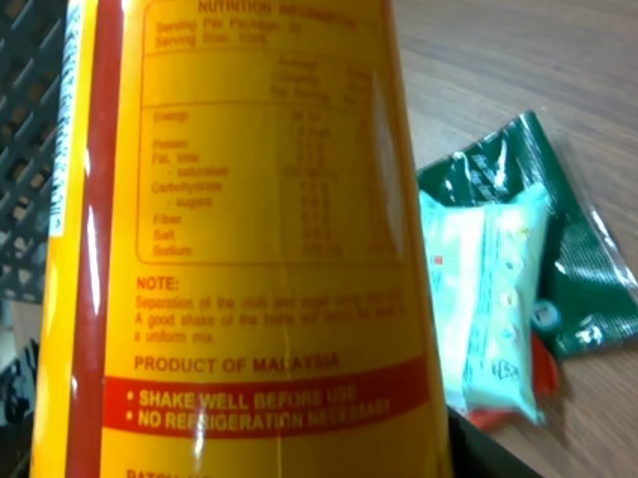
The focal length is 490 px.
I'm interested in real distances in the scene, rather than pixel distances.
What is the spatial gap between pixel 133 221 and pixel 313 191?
0.03 meters

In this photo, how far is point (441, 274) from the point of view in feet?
0.96

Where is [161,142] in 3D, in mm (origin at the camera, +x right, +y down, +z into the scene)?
(-21, -13, 64)

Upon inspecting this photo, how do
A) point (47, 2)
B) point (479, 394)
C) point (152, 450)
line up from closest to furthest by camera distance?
point (152, 450) < point (479, 394) < point (47, 2)

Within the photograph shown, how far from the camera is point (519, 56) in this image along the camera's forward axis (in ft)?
1.19

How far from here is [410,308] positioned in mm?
74

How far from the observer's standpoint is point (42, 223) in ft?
1.36

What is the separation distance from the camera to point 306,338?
6.3 centimetres

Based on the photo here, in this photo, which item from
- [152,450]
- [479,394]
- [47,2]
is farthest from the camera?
[47,2]

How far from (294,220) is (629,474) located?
0.26 m

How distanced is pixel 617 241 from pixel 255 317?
0.28 meters

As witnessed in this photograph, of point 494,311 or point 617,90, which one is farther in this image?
point 617,90

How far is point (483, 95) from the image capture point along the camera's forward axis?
36.7 centimetres

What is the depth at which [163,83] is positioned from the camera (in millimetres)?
65

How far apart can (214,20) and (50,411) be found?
59 mm

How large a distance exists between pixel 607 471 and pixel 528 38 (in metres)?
0.28

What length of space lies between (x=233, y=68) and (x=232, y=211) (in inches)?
0.80

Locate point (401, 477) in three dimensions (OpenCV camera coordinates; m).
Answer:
(0.011, 0.032, 0.067)

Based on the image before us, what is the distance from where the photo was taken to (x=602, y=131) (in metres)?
0.31

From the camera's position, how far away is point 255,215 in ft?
0.21

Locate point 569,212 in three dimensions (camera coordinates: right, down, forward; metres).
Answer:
(0.137, -0.015, 0.290)

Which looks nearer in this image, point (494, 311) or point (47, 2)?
point (494, 311)

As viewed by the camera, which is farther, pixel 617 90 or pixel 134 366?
pixel 617 90
